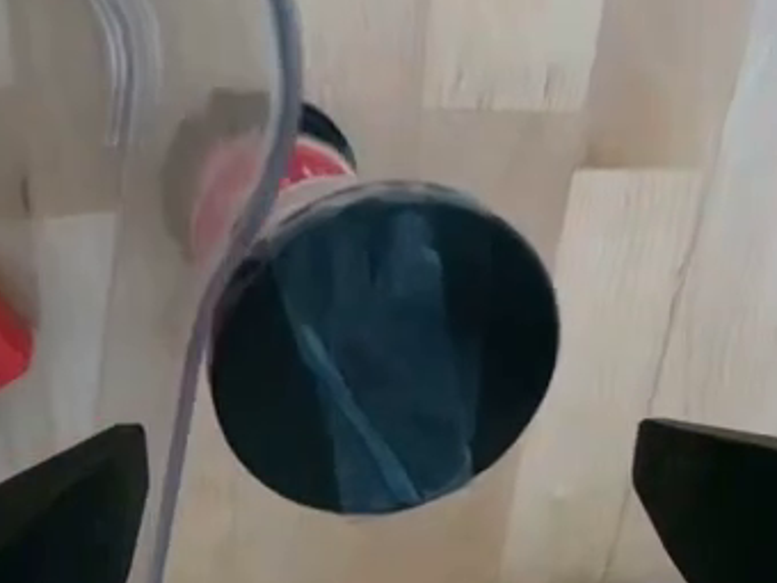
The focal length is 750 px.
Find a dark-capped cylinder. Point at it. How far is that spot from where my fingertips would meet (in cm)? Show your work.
Where the fingertips would meet: pixel (403, 461), depth: about 10.9 cm
Dark-capped cylinder: pixel (380, 350), depth: about 9.1 cm
Forward = object depth - fingertip depth = 9.1 - 10.9 = -1.8 cm
Right of the fingertips: about -0.5 cm
Down from the fingertips: about -1.6 cm
Total distance = sqrt(forward^2 + right^2 + down^2) = sqrt((-1.8)^2 + (-0.5)^2 + (-1.6)^2) = 2.5 cm
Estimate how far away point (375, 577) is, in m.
0.245
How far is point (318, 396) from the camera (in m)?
0.092
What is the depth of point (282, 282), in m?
0.086
